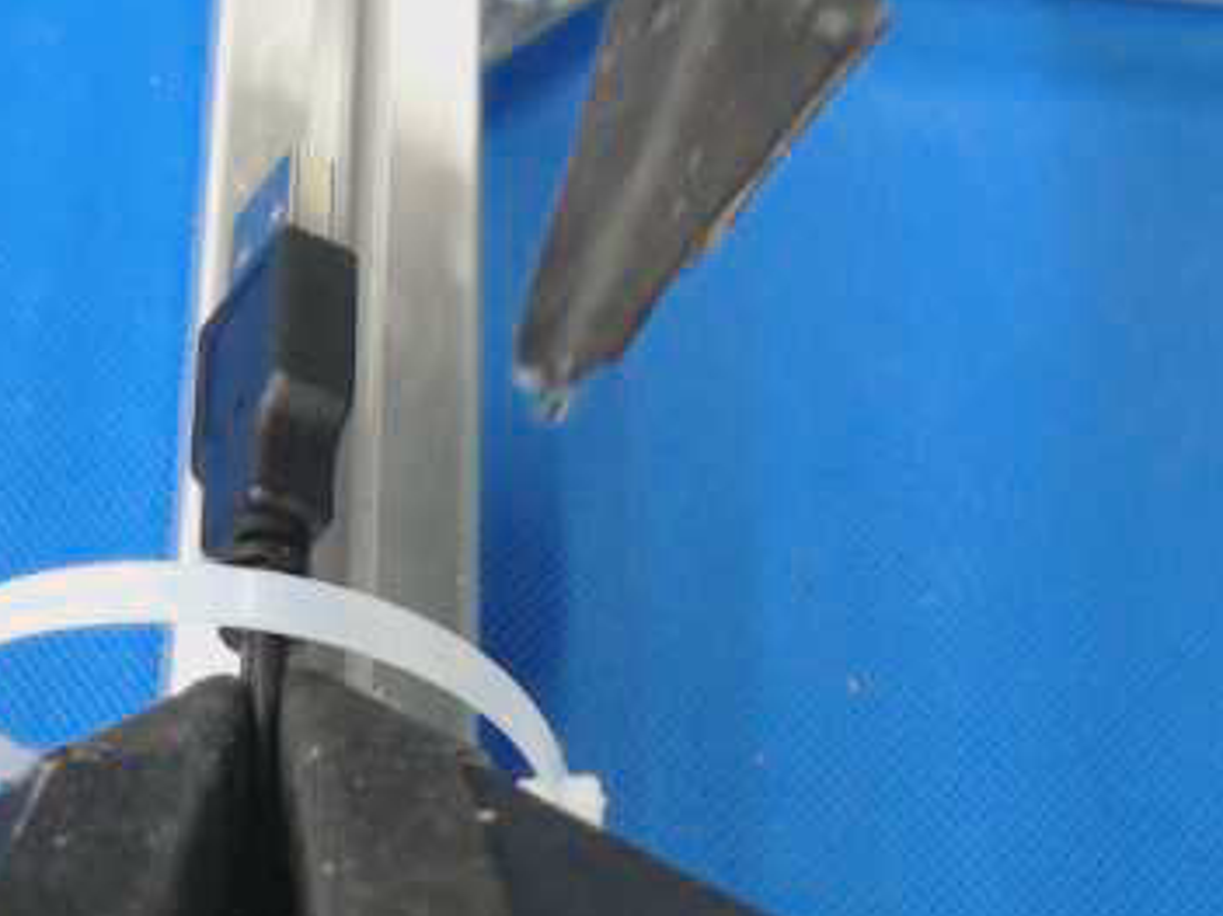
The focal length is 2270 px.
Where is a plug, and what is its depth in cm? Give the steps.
Position in the image: (273, 377)
Edge pixels: (264, 564), (284, 223)
Apparent size = √((284 - 264)² + (564 - 223)²) = 342 px
True size ≈ 2.3 cm
Depth = focal length · true size / apparent size = 2270 · 2.3 / 342 = 15.3 cm
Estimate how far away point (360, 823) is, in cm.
12.4
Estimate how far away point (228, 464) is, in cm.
15.3
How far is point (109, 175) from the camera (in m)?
0.274
